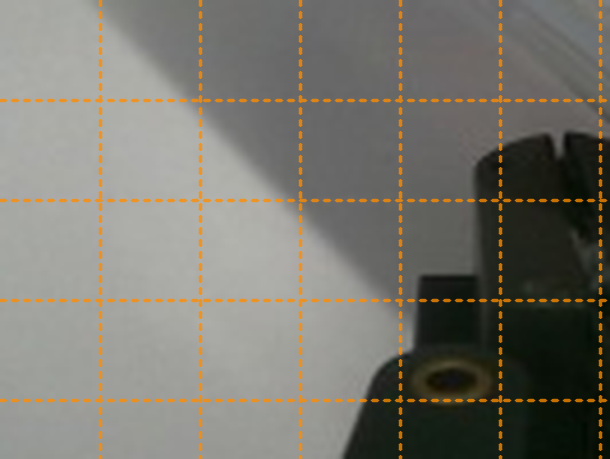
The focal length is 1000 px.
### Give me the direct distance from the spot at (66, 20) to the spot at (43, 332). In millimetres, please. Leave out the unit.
48

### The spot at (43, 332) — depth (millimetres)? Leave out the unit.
134

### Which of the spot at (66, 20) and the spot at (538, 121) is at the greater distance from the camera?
spot at (66, 20)

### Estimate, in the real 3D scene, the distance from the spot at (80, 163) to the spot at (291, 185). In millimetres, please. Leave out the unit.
30

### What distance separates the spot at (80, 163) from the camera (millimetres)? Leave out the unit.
143

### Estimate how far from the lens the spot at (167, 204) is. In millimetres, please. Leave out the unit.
138

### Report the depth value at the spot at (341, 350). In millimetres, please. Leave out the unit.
125

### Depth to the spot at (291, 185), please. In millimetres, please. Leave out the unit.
135

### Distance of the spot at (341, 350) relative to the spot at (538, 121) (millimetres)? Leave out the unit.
41

